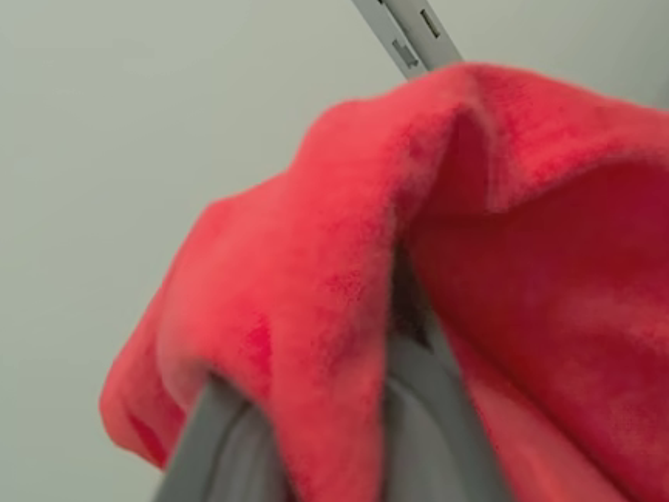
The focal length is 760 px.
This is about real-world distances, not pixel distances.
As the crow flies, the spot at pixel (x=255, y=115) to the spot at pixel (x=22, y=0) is 222 mm.
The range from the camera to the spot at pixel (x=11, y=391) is 574 mm.
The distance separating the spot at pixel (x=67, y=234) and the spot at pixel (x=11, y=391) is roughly 130 mm.
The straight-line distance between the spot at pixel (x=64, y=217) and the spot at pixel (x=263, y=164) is 193 mm.
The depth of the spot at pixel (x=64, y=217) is 595 mm.
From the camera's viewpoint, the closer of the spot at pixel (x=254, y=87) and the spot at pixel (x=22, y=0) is the spot at pixel (x=22, y=0).
